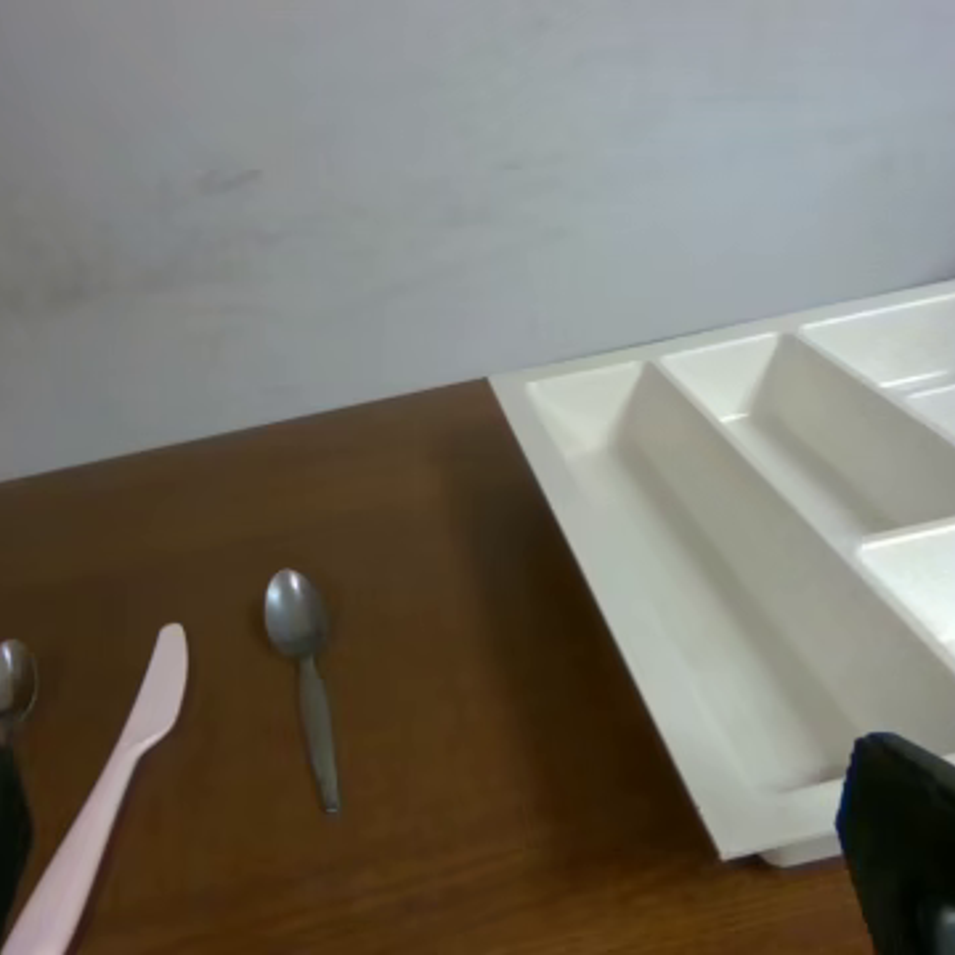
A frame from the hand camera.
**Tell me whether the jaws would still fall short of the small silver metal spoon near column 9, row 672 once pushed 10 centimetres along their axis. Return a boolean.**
True

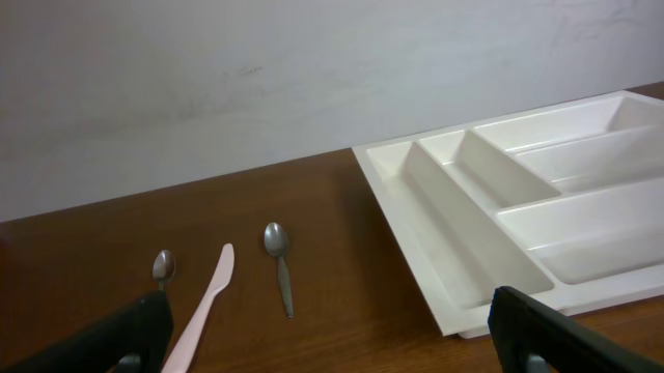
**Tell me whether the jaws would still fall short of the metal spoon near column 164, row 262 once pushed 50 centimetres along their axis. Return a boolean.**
False

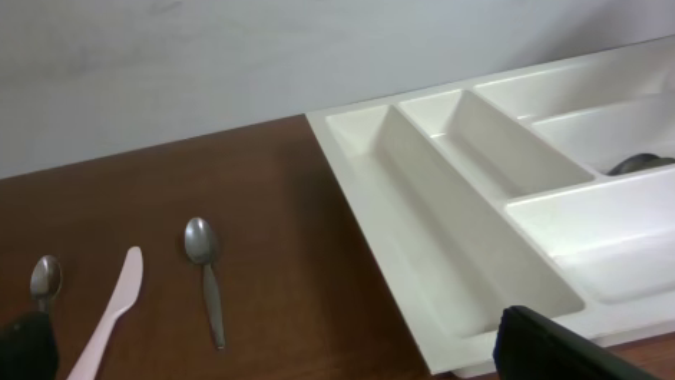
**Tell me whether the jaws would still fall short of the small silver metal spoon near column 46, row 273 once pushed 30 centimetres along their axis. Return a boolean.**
False

